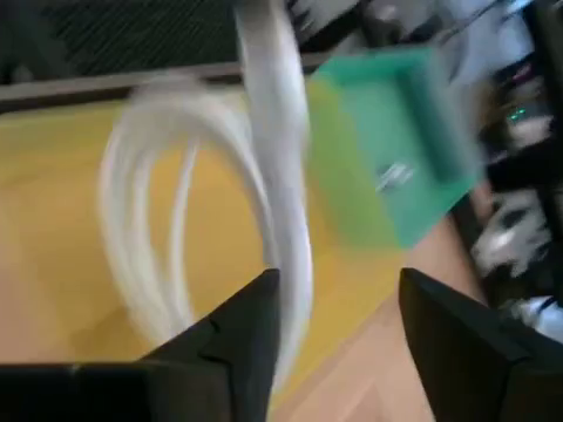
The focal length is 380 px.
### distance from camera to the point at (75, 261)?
22.3cm

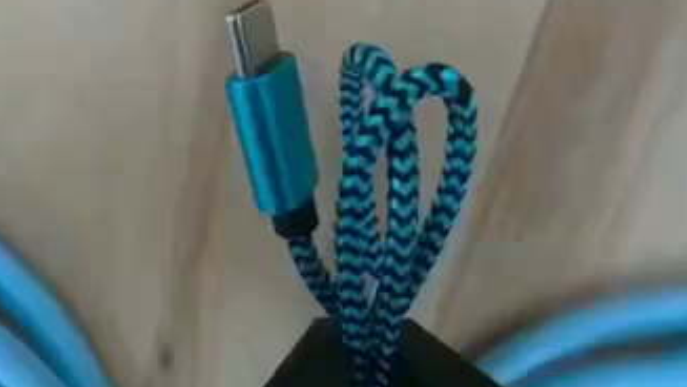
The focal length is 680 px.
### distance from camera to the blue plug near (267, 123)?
8.9cm

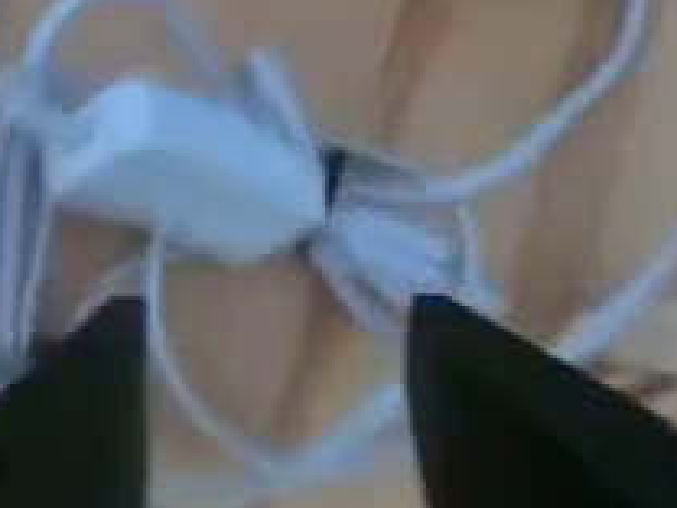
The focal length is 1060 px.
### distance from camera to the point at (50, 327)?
21.9cm

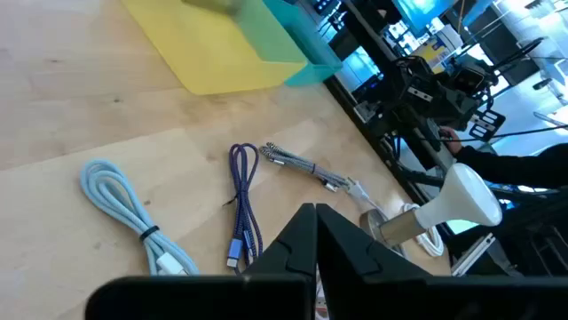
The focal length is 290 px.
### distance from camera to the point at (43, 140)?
19.3cm

